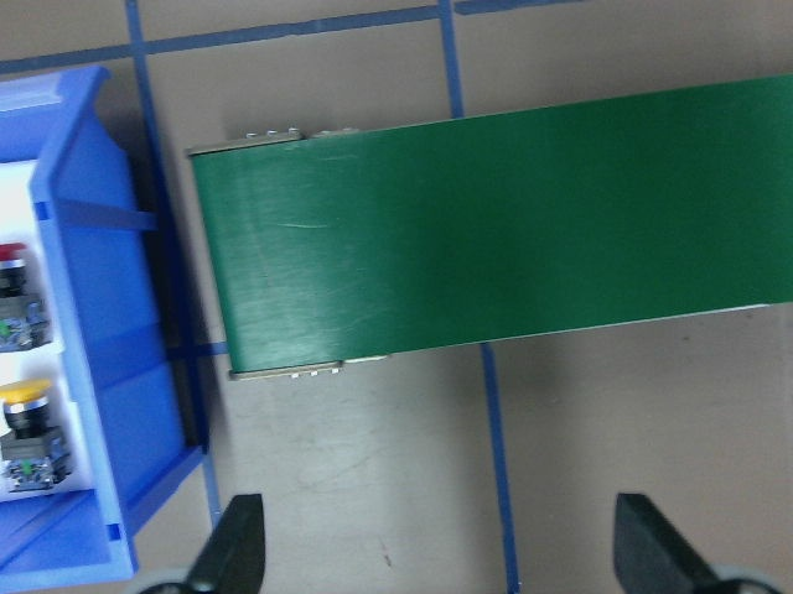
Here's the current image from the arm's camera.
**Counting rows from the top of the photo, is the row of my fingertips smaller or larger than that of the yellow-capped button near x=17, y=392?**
larger

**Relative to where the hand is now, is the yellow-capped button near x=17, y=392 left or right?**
left

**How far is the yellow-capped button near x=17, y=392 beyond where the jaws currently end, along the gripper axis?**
about 24.8cm

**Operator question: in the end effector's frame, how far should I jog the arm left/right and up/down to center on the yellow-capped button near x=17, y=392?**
left 29.0cm, then down 3.9cm

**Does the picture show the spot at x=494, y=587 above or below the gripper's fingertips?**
below

